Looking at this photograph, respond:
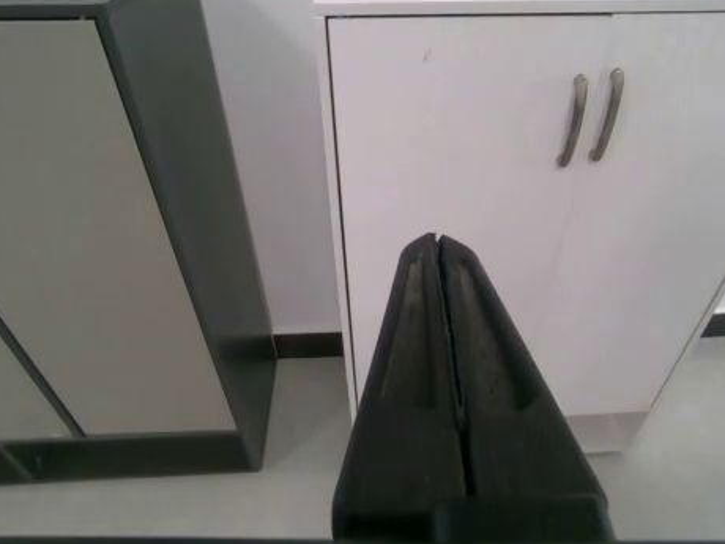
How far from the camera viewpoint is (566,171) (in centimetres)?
49.9

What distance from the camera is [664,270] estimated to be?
0.587 metres

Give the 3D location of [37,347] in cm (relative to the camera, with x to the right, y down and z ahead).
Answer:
(-40.3, 9.4, 66.2)

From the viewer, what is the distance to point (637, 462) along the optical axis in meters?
0.858

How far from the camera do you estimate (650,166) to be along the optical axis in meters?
0.497

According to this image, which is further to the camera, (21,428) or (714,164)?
(21,428)

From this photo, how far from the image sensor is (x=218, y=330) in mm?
686

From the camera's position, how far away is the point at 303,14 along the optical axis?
0.646m

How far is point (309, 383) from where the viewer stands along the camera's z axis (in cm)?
100.0

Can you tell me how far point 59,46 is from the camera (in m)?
0.434

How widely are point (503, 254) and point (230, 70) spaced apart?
1.414ft

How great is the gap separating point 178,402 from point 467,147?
535mm

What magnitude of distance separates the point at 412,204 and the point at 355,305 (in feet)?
0.501

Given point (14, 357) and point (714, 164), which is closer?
point (714, 164)

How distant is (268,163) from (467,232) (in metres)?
0.363

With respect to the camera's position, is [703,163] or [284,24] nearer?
[703,163]

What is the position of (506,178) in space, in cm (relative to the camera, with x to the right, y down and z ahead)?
(14.5, -9.3, 50.5)

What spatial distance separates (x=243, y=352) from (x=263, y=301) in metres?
0.153

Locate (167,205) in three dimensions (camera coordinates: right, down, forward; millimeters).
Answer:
(-196, -67, 535)

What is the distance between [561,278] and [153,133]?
0.466 metres

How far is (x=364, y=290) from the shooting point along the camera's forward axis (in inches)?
23.62
